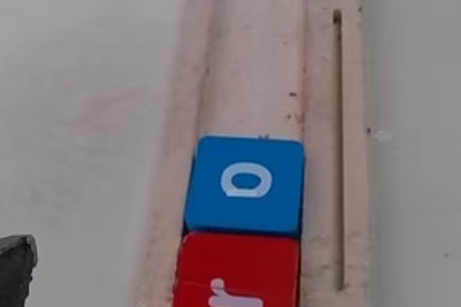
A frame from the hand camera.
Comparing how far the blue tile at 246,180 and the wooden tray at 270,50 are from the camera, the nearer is the blue tile.
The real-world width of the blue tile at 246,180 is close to 1.2 inches.
